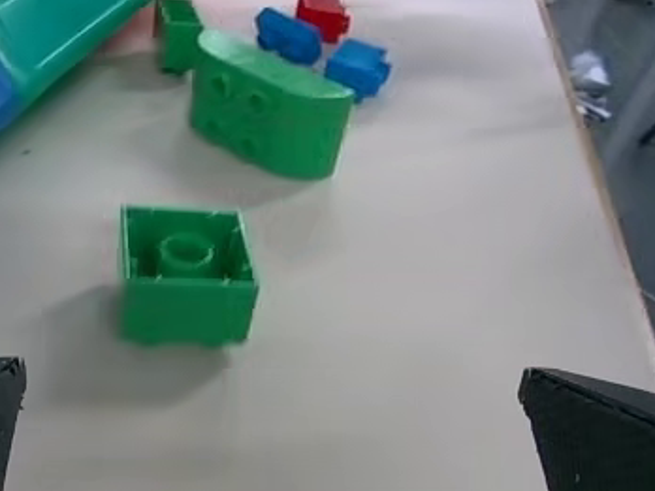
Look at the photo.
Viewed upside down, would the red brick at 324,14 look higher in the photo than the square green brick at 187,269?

No

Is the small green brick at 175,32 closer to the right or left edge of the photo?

Left

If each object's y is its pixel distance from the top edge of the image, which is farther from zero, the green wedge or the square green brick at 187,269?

The square green brick

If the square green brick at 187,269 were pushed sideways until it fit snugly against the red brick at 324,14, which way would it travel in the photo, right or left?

Right

